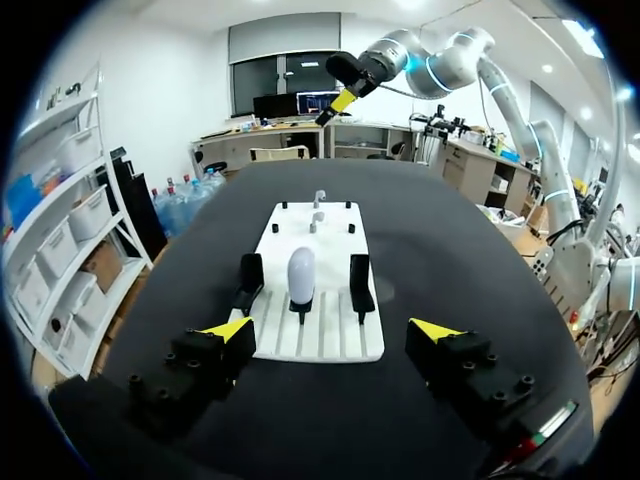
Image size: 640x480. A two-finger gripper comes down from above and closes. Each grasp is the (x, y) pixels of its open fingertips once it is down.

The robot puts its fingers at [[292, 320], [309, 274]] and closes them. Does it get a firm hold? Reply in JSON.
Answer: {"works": false, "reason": "finger_hits_object"}

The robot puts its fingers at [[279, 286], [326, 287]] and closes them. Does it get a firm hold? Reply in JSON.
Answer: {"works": true}

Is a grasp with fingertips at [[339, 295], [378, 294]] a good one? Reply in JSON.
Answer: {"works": true}

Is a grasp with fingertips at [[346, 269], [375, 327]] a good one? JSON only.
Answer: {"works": true}

